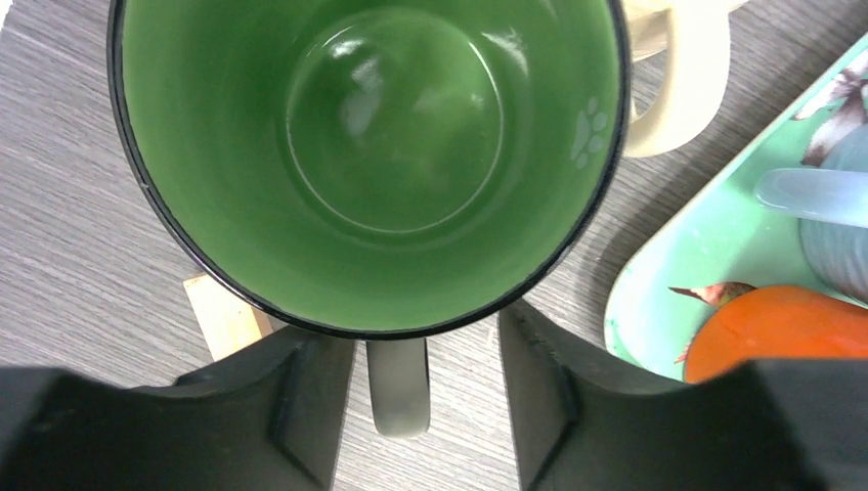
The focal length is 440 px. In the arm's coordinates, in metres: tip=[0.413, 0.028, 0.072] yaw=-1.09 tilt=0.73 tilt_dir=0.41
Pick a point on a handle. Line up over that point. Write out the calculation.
Handle: pixel (396, 357)
Spot straight below the gripper: (426, 301)
Gap right in the image ≈ -0.009 m
Gap up in the image ≈ -0.005 m
Image right, in the arm's axes = (cos(yaw), sin(yaw)) = (cos(-1.09), sin(-1.09)) = (0.462, -0.887)
Image up, in the arm's axes = (-sin(yaw), cos(yaw)) = (0.887, 0.462)
Move = gap right × image right + gap up × image up = -0.009 × (0.462, -0.887) + (-0.005) × (0.887, 0.462) = (-0.009, 0.006) m
Goal = tip + move = (0.413, 0.028) + (-0.009, 0.006) = (0.404, 0.034) m
Length of the move = √((-0.009)² + 0.006²) = 0.011 m
Lined up to begin with (within 0.02 m)? 0.011 < 0.02, so yes
